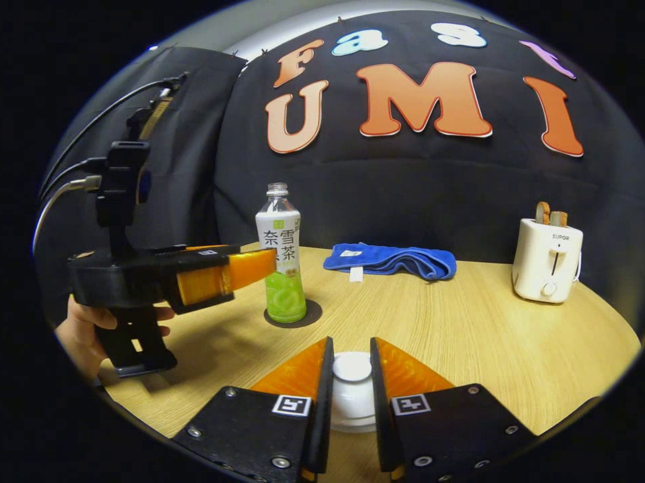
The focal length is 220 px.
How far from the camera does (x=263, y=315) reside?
0.986 feet

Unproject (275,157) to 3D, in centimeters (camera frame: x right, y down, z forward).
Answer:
(-16.7, -32.6, 67.1)

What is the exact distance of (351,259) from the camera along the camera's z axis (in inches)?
20.08

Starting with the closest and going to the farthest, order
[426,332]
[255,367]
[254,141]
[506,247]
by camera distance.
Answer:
[255,367]
[426,332]
[506,247]
[254,141]

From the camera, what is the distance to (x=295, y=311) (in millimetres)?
282

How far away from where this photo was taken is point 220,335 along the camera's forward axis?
0.243m

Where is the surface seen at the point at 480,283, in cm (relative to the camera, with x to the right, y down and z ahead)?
(30.8, 9.4, 33.0)

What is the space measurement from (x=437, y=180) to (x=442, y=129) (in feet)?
0.480

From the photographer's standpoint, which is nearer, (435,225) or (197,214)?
(435,225)

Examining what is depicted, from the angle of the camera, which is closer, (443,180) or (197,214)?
(443,180)

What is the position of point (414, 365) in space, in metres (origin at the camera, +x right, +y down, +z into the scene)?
(0.050, 0.080, 0.093)

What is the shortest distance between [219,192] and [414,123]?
842mm

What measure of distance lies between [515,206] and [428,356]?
0.433m

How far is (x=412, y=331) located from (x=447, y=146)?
1.466ft

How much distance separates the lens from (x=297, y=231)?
0.263m

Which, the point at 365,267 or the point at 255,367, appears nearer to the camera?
the point at 255,367

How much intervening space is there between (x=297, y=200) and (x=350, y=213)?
7.31 inches

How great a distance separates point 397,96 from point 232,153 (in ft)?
2.306

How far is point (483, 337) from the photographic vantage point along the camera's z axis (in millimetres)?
182

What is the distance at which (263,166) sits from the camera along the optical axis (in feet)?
2.326

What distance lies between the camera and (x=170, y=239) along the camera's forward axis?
706 mm

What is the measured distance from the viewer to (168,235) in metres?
0.700

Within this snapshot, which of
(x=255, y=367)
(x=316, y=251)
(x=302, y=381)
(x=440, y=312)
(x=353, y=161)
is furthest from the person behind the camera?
(x=316, y=251)
